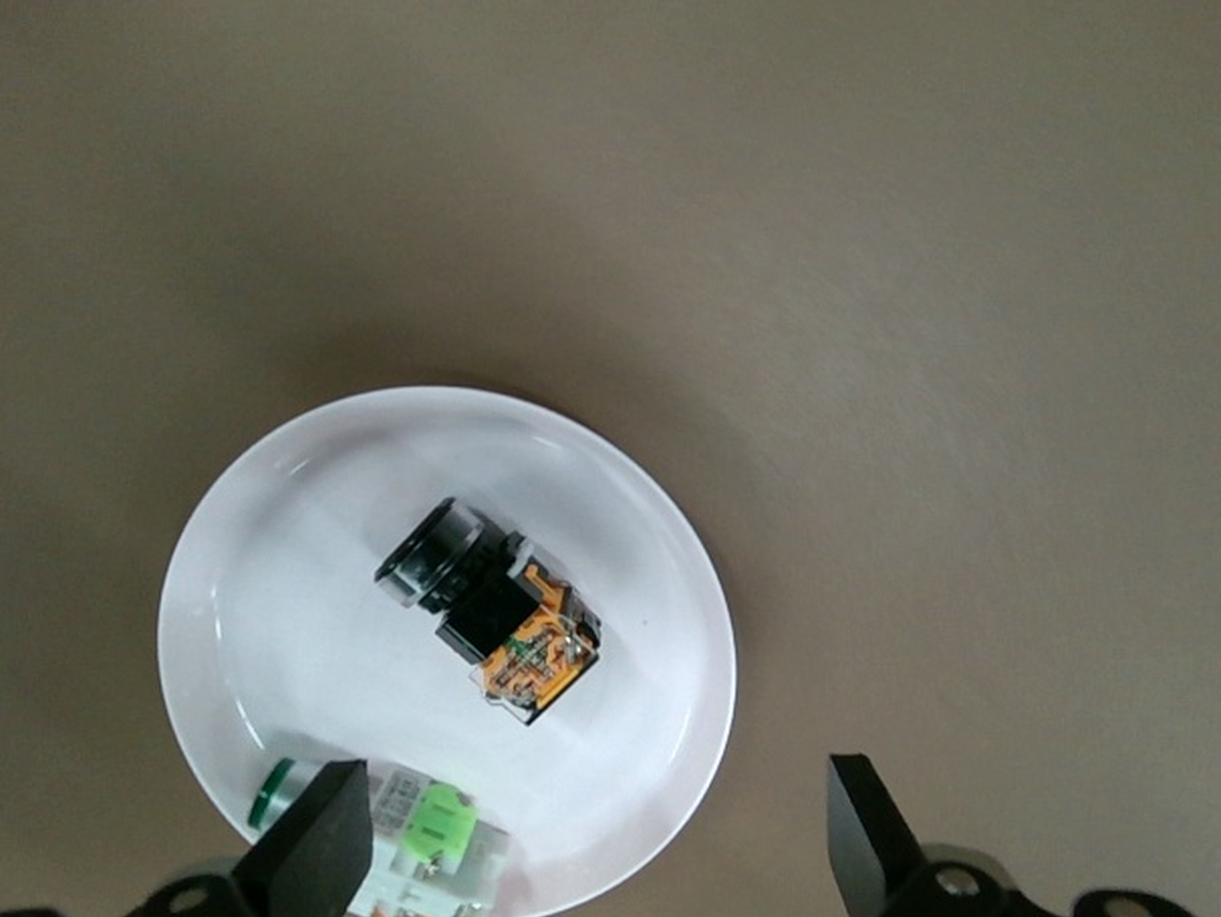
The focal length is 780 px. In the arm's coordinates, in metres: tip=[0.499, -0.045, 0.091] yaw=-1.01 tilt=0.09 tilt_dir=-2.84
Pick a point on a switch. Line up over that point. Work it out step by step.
Switch: pixel (494, 611)
Spot straight below the gripper: (619, 610)
Error right in the picture ≈ -0.035 m
Error up in the picture ≈ 0.010 m
Picture right, in the arm's axes = (cos(yaw), sin(yaw)) = (cos(-1.01), sin(-1.01)) = (0.532, -0.847)
Picture up, in the arm's axes = (-sin(yaw), cos(yaw)) = (0.847, 0.532)
Move = error right × picture right + error up × picture up = -0.035 × (0.532, -0.847) + 0.010 × (0.847, 0.532) = (-0.010, 0.035) m
New position = tip + move = (0.499, -0.045) + (-0.010, 0.035) = (0.489, -0.010) m
Length of the move = √((-0.010)² + 0.035²) = 0.036 m
Lined up before the move (within 0.02 m)? 0.036 ≥ 0.02, so no
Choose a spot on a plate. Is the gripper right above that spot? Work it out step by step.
Plate: pixel (264, 545)
Spot straight below the gripper: (619, 610)
Error right in the picture ≈ -0.115 m
Error up in the picture ≈ 0.023 m
Picture right, in the arm's axes = (cos(yaw), sin(yaw)) = (cos(-1.01), sin(-1.01)) = (0.532, -0.847)
Picture up, in the arm's axes = (-sin(yaw), cos(yaw)) = (0.847, 0.532)
Move = error right × picture right + error up × picture up = -0.115 × (0.532, -0.847) + 0.023 × (0.847, 0.532) = (-0.042, 0.110) m
New position = tip + move = (0.499, -0.045) + (-0.042, 0.110) = (0.457, 0.065) m
Length of the move = √((-0.042)² + 0.110²) = 0.118 m
Lined up (within 0.02 m)? 0.118 ≥ 0.02, so no
